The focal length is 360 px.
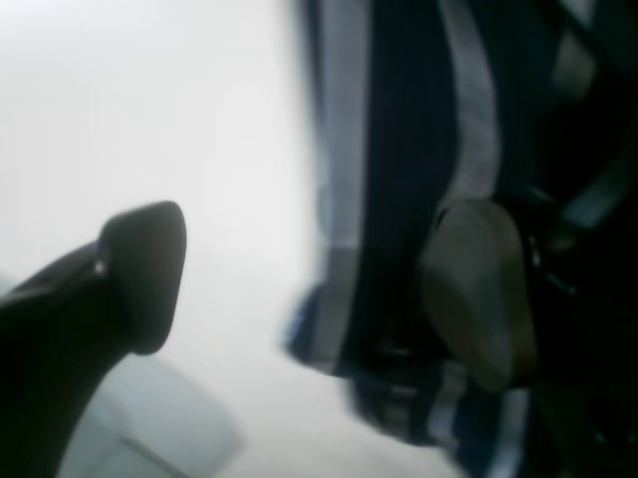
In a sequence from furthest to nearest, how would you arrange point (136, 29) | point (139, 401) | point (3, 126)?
point (139, 401), point (3, 126), point (136, 29)

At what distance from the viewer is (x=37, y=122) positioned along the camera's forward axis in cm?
23.2

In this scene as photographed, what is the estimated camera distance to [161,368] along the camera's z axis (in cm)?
30.0

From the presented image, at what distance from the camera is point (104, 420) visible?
0.439 metres

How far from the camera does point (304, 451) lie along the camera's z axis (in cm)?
25.6

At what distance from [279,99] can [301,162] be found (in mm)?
29

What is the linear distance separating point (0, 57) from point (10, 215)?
0.488 ft

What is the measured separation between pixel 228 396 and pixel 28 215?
22.3 centimetres

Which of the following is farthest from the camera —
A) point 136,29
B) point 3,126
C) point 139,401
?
point 139,401

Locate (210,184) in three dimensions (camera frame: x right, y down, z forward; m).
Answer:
(-0.059, -0.029, 0.196)

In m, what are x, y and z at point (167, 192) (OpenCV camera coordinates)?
(-0.089, -0.027, 0.211)

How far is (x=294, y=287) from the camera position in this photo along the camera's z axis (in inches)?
7.89

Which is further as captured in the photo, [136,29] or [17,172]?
[17,172]

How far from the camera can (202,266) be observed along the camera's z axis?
0.745 ft

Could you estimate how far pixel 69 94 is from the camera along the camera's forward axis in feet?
0.683

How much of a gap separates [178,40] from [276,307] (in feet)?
0.476

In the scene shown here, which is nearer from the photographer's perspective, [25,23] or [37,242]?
[25,23]

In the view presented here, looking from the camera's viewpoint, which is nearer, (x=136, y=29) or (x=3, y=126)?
(x=136, y=29)

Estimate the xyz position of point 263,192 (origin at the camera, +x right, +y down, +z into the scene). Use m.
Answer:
(-0.028, -0.023, 0.184)

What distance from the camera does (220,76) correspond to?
165 mm

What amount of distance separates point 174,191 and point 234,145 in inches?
2.15

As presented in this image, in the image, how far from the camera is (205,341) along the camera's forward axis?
25.8cm

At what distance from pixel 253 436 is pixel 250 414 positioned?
24 mm
